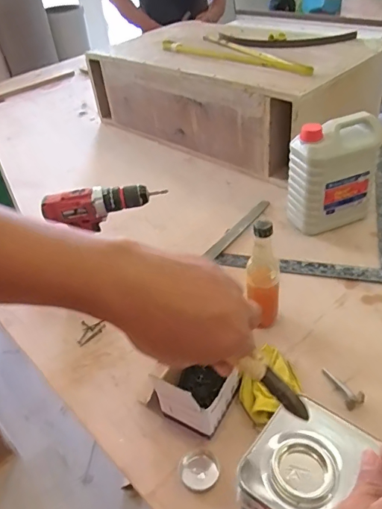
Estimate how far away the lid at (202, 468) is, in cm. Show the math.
Opposite edges: (200, 449), (200, 493)
Physical size ≈ 6.0 cm
Size in the image = 493 − 449 = 44 px
Focal length ≈ 430 px
Distance = focal length × physical size ÷ size in the image = 430 × 6.0 ÷ 44 = 58.6 cm
